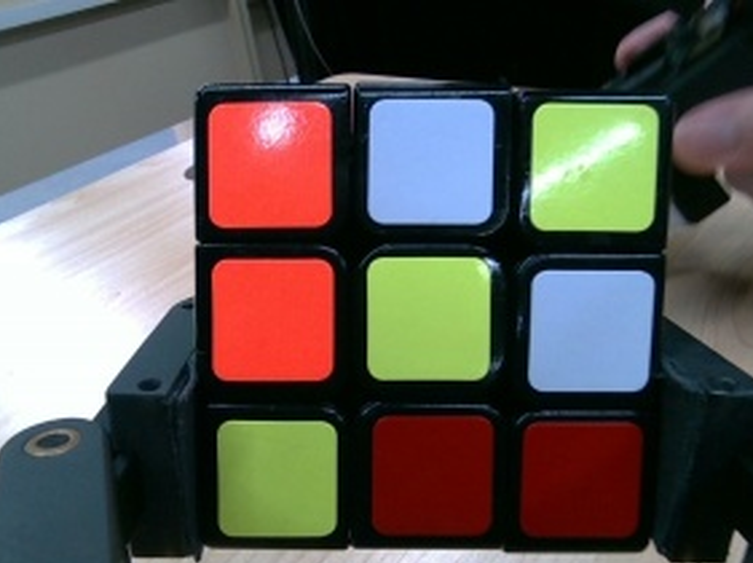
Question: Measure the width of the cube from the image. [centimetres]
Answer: 6.2

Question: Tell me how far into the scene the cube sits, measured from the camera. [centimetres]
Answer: 7.7

